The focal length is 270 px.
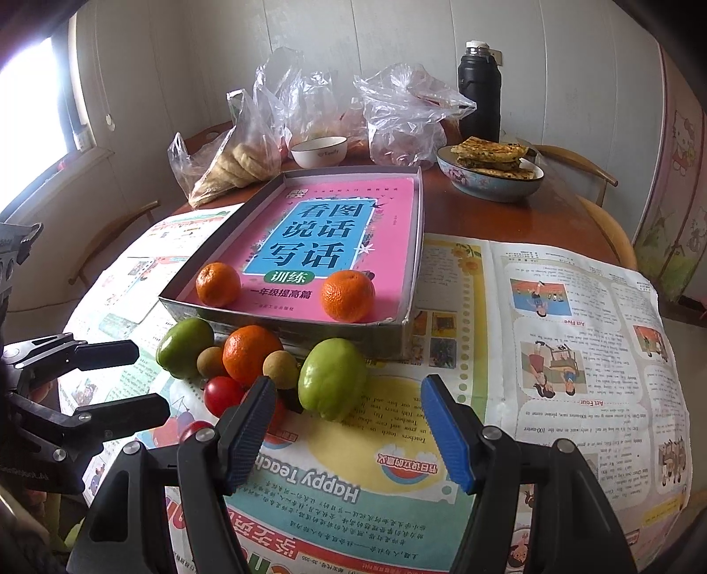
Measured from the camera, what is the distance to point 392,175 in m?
0.37

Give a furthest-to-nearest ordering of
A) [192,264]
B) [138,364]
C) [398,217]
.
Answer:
[398,217]
[192,264]
[138,364]

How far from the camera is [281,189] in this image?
1.335 ft

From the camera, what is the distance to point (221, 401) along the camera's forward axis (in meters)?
0.15

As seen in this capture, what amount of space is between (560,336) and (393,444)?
164 mm

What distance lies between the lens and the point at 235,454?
0.07 m

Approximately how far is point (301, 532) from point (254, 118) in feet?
1.90

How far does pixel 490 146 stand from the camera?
1.115ft

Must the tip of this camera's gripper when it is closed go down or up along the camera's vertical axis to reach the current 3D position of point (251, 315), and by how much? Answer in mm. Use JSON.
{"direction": "up", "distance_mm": 31}

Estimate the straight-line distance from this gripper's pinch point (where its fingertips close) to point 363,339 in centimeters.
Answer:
4.4

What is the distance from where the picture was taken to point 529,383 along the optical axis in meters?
0.16

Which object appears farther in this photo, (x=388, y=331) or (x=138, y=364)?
(x=138, y=364)

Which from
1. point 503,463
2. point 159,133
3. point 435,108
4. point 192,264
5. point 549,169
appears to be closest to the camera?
point 503,463

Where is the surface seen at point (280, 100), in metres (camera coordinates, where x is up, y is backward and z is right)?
(0.430, -0.426, -0.144)

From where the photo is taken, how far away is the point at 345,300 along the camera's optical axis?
17.9 centimetres

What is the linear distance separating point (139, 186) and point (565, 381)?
1.40m

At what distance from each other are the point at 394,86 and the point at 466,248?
376mm

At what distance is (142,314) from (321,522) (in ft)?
0.98

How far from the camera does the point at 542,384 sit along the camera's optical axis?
0.15m

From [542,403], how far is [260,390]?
17.6 centimetres

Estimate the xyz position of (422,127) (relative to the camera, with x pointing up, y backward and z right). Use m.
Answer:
(0.298, -0.365, 0.118)

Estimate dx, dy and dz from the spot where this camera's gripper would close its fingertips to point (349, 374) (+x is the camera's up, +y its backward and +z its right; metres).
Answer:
(0.001, -0.016, -0.002)

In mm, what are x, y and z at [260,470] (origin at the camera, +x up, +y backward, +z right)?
(-100, -139, -56)

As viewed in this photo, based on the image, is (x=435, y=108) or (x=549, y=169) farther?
(x=549, y=169)

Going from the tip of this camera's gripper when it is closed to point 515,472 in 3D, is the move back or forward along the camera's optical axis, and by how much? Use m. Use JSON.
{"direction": "back", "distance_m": 0.075}

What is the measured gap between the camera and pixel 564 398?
0.14 m

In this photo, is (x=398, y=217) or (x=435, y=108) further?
(x=435, y=108)
